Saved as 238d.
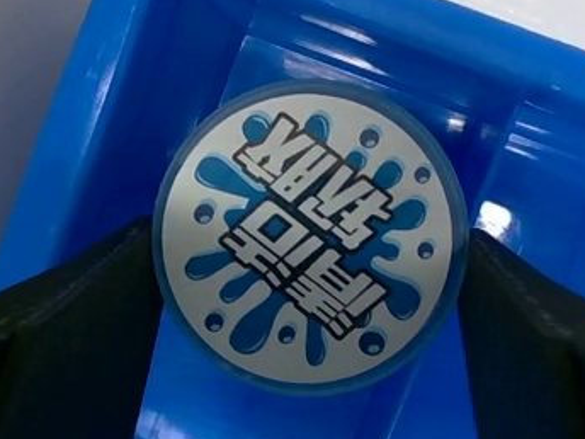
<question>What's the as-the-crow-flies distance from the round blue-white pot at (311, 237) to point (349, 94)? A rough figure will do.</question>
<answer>1 inch</answer>
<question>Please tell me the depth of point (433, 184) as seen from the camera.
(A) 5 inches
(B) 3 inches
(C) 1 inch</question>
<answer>A</answer>
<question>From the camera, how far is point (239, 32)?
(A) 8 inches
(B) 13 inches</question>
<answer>A</answer>
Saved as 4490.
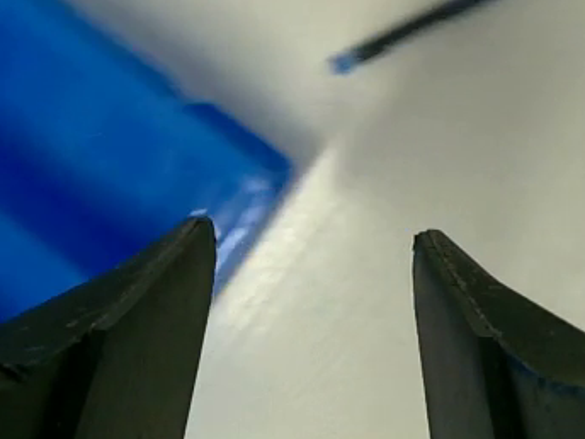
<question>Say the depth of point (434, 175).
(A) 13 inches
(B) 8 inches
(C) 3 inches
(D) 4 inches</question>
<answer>A</answer>
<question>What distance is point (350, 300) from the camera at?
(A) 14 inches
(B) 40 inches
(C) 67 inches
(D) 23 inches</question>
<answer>A</answer>
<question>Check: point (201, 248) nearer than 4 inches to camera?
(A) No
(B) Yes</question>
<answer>A</answer>
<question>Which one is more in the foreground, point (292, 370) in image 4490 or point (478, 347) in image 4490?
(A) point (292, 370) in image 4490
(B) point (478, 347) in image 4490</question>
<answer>B</answer>
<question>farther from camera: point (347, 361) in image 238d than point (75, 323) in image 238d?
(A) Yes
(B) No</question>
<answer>A</answer>
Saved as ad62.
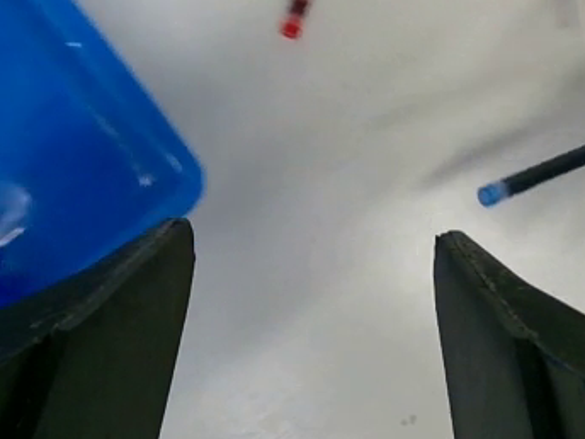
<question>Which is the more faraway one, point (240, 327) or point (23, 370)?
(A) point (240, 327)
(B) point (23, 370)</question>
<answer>A</answer>
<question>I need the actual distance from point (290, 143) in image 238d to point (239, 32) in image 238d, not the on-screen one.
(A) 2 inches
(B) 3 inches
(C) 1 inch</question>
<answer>B</answer>
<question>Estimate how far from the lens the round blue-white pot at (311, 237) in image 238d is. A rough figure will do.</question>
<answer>5 inches</answer>
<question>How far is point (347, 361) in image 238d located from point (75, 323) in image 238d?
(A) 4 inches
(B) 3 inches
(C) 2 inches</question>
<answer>C</answer>
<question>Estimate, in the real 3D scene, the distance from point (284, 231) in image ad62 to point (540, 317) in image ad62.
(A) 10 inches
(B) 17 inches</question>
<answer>A</answer>
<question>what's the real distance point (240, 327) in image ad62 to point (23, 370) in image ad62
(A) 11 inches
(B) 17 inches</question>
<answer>A</answer>
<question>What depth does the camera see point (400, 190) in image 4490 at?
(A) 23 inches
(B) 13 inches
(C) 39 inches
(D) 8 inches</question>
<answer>B</answer>
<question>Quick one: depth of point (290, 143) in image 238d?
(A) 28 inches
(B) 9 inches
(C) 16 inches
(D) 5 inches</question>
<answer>D</answer>
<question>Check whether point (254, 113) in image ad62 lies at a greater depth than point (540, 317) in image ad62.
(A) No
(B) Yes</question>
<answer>B</answer>
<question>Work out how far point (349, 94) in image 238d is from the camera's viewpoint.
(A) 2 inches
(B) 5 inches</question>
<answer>B</answer>
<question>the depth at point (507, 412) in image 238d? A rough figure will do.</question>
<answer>4 inches</answer>
